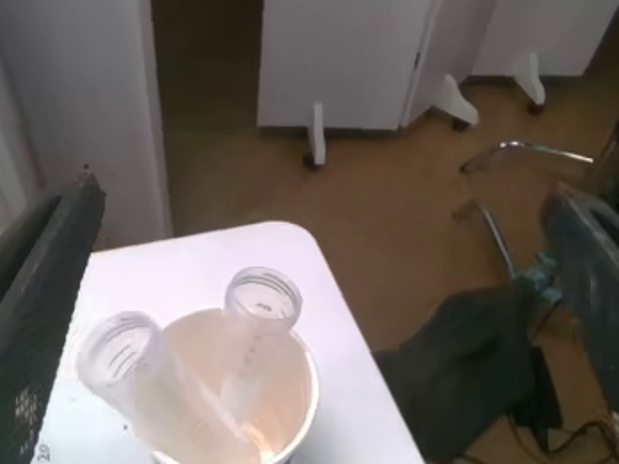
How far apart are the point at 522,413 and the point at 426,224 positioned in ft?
1.69

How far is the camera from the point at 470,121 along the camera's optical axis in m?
1.70

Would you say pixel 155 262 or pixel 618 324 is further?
pixel 155 262

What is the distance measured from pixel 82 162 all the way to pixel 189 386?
3.350ft

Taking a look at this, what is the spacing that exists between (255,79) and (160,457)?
5.538 feet

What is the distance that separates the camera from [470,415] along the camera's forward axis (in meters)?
1.03

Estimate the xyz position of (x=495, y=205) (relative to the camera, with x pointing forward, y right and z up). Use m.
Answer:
(1.520, 0.477, 0.069)

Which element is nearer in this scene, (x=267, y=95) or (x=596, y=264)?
(x=596, y=264)

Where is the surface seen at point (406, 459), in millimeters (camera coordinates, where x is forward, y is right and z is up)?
(314, 51, -122)

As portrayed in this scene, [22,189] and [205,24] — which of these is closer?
[22,189]

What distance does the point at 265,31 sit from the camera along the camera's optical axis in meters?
1.37

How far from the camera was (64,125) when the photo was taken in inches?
42.30

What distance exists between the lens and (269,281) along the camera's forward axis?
0.25 metres

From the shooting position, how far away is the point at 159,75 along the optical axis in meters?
1.75

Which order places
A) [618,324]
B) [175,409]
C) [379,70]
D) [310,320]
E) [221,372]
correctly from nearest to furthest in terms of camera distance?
[618,324]
[175,409]
[221,372]
[310,320]
[379,70]

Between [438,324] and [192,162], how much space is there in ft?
2.60

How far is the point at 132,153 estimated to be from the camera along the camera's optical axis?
44.39 inches

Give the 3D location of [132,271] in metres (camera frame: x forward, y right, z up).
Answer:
(0.375, -0.117, -0.026)

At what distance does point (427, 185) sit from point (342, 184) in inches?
8.99

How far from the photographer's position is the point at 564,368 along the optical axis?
3.913 ft

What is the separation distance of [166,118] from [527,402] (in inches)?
45.59

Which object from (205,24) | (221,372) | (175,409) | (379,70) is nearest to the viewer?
(175,409)

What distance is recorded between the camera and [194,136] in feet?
5.20
